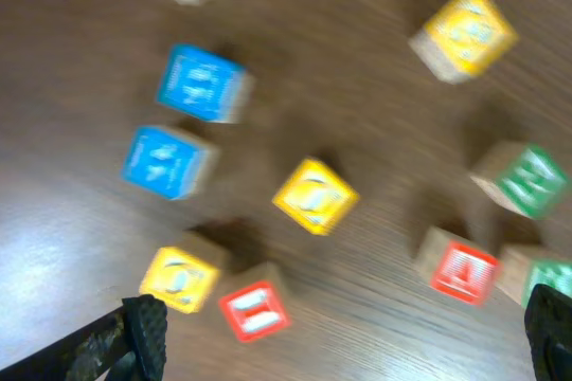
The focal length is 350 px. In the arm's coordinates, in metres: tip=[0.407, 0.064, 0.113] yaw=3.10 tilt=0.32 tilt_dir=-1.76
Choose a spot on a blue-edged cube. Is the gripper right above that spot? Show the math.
Blue-edged cube: pixel (171, 160)
Spot straight below the gripper: (325, 229)
Gap right in the picture ≈ -0.079 m
Gap up in the picture ≈ 0.037 m
Picture right, in the arm's axes = (cos(yaw), sin(yaw)) = (cos(3.10), sin(3.10)) = (-0.999, 0.042)
Picture up, in the arm's axes = (-sin(yaw), cos(yaw)) = (-0.042, -0.999)
Move = gap right × picture right + gap up × picture up = -0.079 × (-0.999, 0.042) + 0.037 × (-0.042, -0.999) = (0.077, -0.040) m
New position = tip + move = (0.407, 0.064) + (0.077, -0.040) = (0.484, 0.024) m
Length of the move = √(0.077² + (-0.040)²) = 0.087 m
Lined up (within 0.02 m)? 0.087 ≥ 0.02, so no
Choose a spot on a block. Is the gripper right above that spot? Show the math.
Block: pixel (315, 197)
Spot straight below the gripper: (325, 229)
Gap right in the picture ≈ -0.006 m
Gap up in the picture ≈ 0.018 m
Picture right, in the arm's axes = (cos(yaw), sin(yaw)) = (cos(3.10), sin(3.10)) = (-0.999, 0.042)
Picture up, in the arm's axes = (-sin(yaw), cos(yaw)) = (-0.042, -0.999)
Move = gap right × picture right + gap up × picture up = -0.006 × (-0.999, 0.042) + 0.018 × (-0.042, -0.999) = (0.005, -0.018) m
New position = tip + move = (0.407, 0.064) + (0.005, -0.018) = (0.412, 0.046) m
Length of the move = √(0.005² + (-0.018)²) = 0.019 m
Lined up (within 0.02 m)? 0.019 < 0.02, so yes
